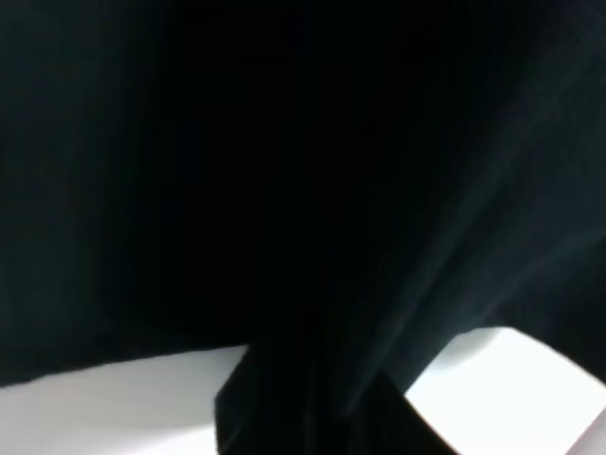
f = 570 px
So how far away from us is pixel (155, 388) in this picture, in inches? 5.2 inches
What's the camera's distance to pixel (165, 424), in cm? 13.9 centimeters
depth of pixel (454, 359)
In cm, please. 20.6 centimeters
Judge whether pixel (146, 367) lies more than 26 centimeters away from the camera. No
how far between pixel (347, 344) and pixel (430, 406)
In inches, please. 4.9 inches
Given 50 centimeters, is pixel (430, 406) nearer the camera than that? Yes
